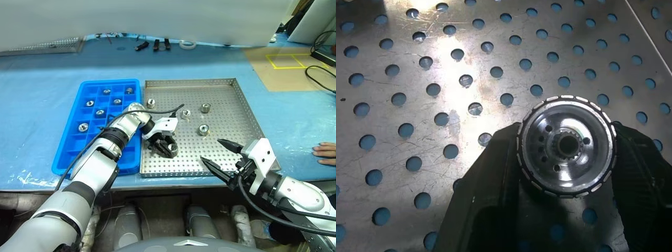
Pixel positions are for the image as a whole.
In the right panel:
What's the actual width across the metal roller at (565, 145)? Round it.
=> 4 cm
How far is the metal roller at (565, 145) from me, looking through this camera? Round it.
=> 9 cm
